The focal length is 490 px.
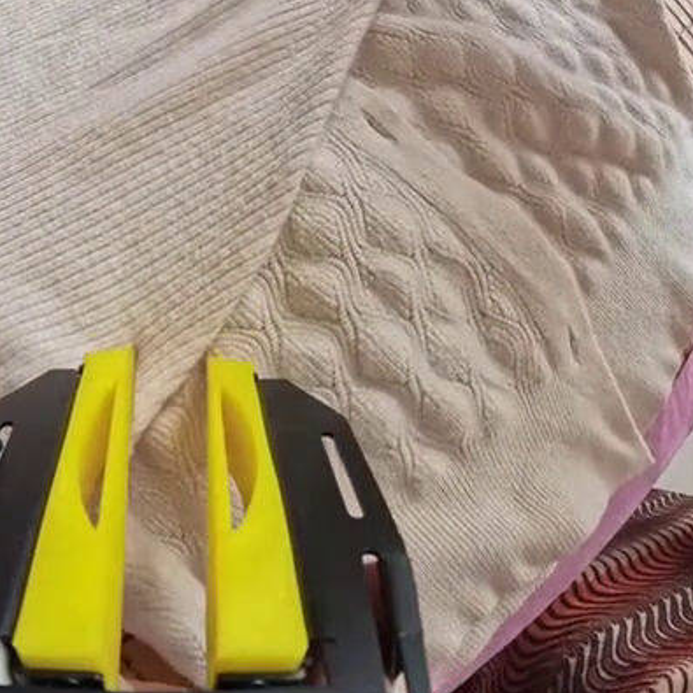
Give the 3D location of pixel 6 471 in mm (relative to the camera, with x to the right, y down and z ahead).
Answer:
(-58, 22, 70)

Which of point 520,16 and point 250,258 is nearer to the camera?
point 250,258

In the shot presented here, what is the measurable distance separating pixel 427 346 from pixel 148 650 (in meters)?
0.158

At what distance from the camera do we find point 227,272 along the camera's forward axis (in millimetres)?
173

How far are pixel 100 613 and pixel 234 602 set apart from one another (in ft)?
0.064

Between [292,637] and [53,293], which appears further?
[53,293]

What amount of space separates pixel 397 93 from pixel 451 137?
3.0 cm

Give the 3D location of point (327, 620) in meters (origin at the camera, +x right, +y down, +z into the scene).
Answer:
(-0.001, 0.040, 0.067)

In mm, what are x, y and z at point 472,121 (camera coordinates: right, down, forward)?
(61, -97, 211)

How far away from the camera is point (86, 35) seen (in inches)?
7.14

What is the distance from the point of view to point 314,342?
179 millimetres

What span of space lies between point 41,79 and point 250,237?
124mm

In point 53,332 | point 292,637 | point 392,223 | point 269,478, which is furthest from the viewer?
point 392,223

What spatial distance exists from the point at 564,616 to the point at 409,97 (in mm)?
361

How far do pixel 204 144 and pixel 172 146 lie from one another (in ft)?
0.042

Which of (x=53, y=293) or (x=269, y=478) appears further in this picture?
(x=53, y=293)

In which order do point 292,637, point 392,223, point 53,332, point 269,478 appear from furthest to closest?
1. point 392,223
2. point 53,332
3. point 269,478
4. point 292,637

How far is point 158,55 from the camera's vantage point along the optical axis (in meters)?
0.186

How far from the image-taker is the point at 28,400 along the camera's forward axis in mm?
85

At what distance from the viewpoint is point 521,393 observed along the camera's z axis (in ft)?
0.651

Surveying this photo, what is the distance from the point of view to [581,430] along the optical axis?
20.4 cm

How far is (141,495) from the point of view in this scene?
156 mm

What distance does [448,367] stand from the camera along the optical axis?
190 mm
